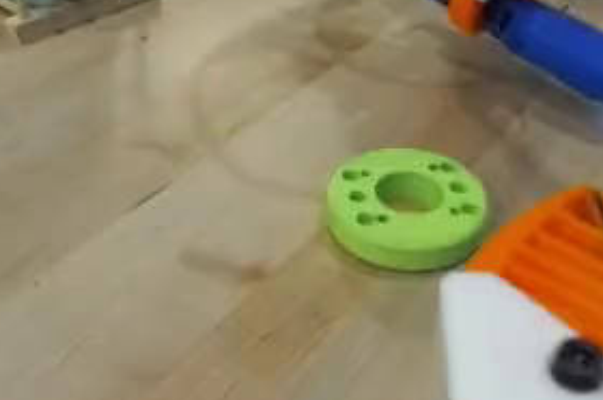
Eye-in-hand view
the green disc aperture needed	86 millimeters.
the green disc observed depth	449 millimeters.
